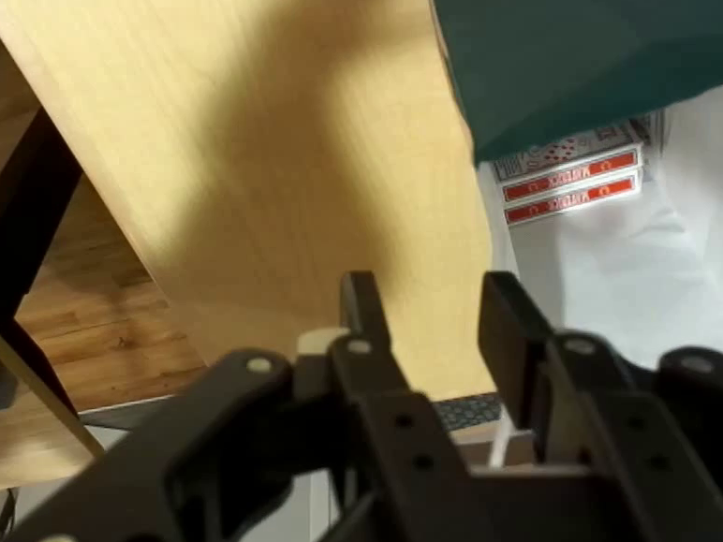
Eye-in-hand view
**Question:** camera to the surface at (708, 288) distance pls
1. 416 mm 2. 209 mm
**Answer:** 1

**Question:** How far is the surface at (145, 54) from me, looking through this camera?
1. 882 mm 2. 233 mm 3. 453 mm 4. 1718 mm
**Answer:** 3

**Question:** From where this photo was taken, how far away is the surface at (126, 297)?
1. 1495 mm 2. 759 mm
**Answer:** 1

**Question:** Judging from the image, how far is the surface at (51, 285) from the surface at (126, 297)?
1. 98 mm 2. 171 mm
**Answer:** 2

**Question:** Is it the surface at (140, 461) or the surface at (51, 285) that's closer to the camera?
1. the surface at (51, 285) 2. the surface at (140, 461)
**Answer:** 2

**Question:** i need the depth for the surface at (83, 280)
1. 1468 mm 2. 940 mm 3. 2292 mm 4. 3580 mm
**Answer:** 1

